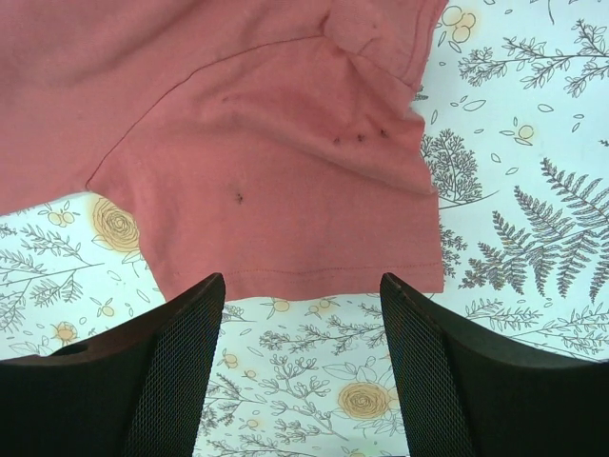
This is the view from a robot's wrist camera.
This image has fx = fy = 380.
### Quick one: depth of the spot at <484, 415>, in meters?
0.063 meters

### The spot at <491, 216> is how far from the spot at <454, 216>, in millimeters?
21 millimeters

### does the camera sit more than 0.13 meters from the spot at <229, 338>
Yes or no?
yes

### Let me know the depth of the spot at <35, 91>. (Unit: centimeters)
21.9 centimeters

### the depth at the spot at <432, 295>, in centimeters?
24.4 centimeters

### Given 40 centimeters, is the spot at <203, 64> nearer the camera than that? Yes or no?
yes

